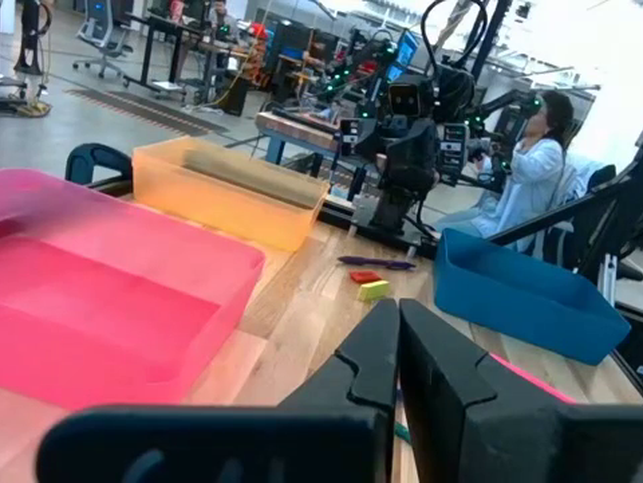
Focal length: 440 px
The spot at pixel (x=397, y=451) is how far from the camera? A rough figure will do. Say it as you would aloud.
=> thirty-two centimetres
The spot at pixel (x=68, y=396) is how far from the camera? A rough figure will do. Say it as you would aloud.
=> twenty-nine centimetres
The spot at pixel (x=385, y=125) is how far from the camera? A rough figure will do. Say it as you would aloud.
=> sixty-three centimetres
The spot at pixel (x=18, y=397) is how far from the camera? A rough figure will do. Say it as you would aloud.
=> twenty-nine centimetres
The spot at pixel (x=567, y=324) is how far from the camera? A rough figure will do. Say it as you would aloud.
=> fifty-three centimetres
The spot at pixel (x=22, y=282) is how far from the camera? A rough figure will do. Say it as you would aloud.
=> thirty-nine centimetres
